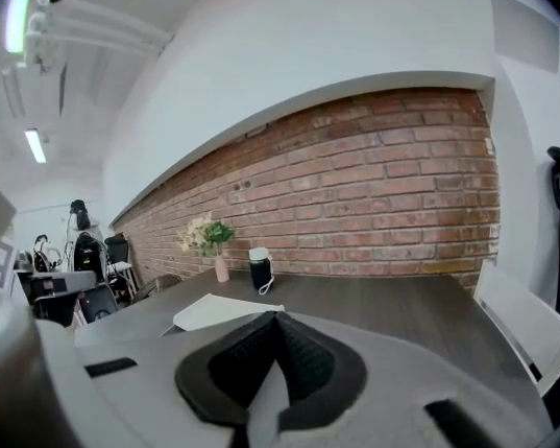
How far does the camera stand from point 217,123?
610 millimetres

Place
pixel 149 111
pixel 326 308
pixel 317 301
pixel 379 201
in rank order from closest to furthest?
pixel 326 308
pixel 317 301
pixel 379 201
pixel 149 111

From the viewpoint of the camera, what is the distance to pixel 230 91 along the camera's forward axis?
553 millimetres

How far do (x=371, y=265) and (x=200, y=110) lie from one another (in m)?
1.05

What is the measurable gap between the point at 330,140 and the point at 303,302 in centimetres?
58.7

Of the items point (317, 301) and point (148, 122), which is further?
point (148, 122)

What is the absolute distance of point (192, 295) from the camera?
1.908ft

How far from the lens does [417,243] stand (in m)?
0.46

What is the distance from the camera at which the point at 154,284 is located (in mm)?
1030

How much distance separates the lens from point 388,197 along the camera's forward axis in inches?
19.32

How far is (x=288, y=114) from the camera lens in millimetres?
560

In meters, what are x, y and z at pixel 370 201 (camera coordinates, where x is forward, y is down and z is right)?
(0.520, -0.085, 0.324)

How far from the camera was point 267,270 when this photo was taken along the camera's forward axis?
0.58 metres

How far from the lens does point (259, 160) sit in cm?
70.0

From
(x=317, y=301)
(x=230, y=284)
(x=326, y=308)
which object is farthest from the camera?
(x=230, y=284)

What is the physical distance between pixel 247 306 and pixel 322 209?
1.442 ft

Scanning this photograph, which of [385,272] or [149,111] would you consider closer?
[385,272]

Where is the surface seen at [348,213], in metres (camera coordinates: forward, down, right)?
(0.561, -0.041, 0.256)

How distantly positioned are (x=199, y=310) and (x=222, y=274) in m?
0.38

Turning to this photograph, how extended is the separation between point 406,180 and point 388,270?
1.094 feet

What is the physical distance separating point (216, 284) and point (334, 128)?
2.723ft

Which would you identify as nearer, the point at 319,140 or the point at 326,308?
the point at 326,308

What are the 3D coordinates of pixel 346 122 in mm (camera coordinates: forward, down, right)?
(514, -380, 250)
